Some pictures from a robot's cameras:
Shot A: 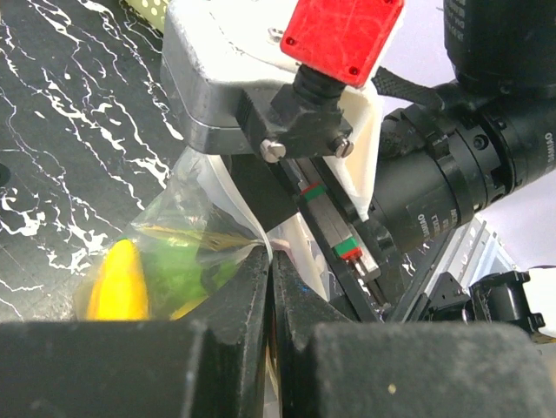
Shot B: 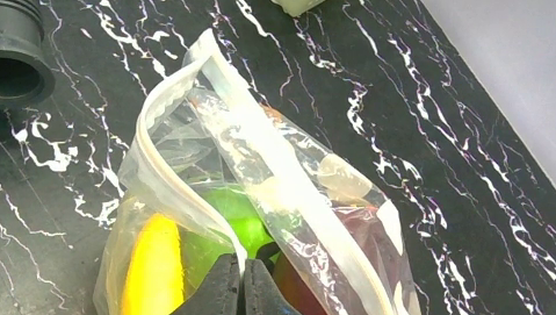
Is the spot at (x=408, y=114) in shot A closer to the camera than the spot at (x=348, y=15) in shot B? yes
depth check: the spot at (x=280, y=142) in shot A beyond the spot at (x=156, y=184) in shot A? no
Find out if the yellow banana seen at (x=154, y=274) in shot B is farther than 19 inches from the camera no
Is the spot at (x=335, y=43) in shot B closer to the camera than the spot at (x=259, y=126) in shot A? no
